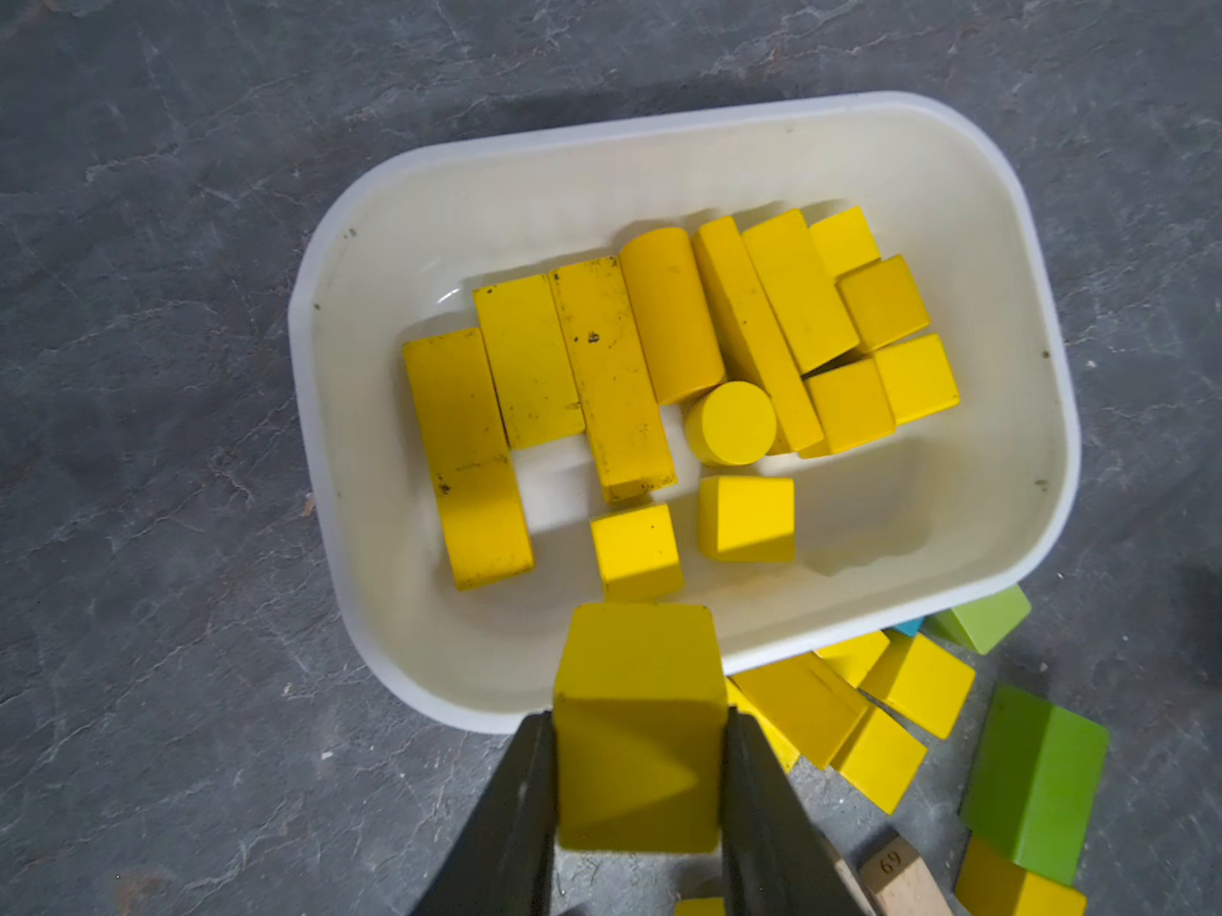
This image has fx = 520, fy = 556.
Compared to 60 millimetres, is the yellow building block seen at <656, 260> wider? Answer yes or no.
no
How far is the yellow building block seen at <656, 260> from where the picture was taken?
200 millimetres
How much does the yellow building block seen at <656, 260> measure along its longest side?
61 millimetres
